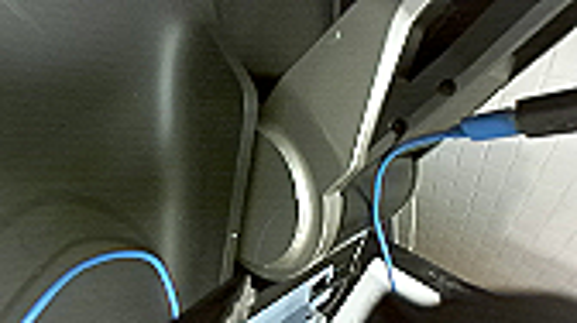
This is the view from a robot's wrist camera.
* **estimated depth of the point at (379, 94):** 0.172 m
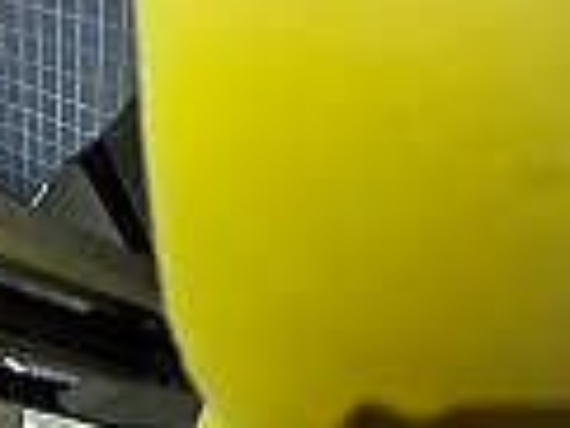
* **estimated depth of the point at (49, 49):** 0.757 m
